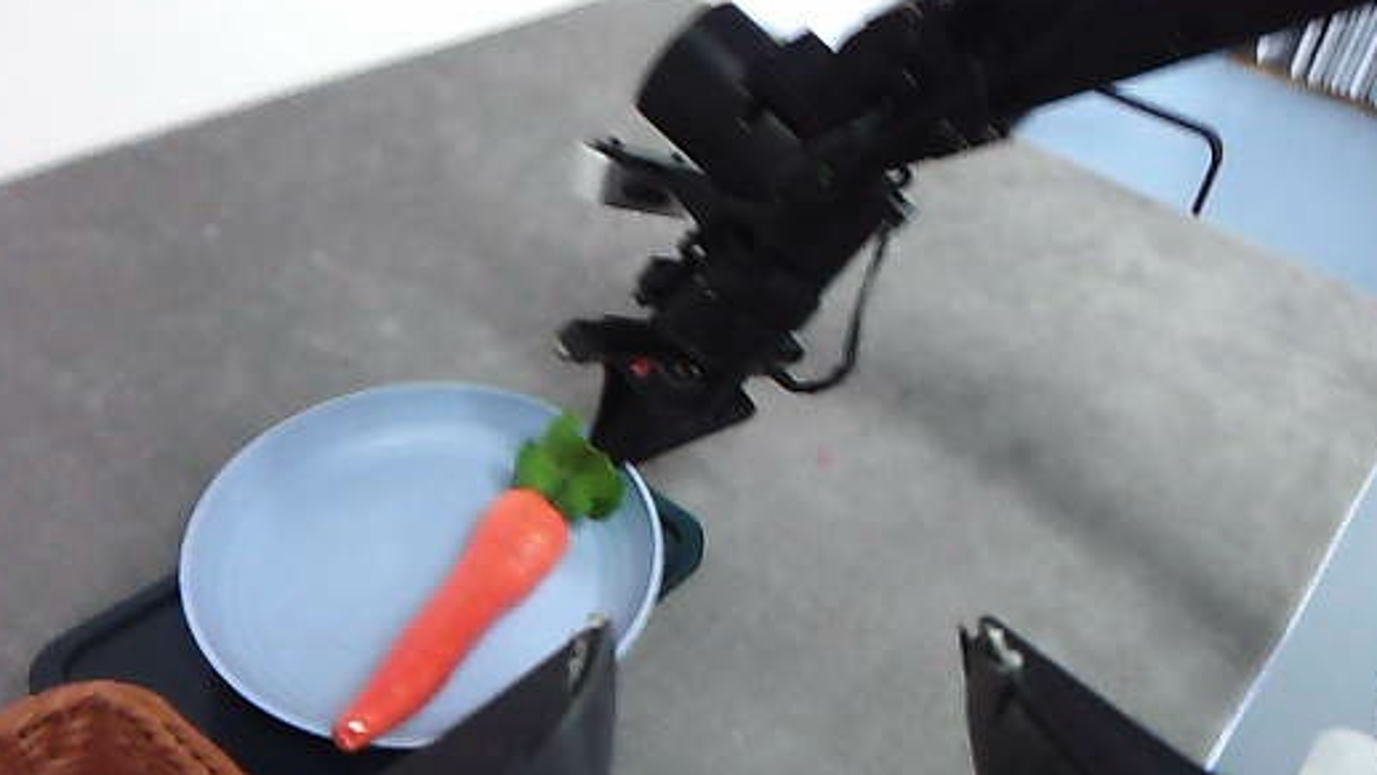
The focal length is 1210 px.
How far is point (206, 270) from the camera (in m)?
0.74
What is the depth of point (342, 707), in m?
0.51
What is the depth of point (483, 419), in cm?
65.8
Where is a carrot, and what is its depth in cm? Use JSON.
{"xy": [565, 480], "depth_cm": 61.0}
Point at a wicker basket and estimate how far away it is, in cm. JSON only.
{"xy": [110, 741], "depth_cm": 43.8}
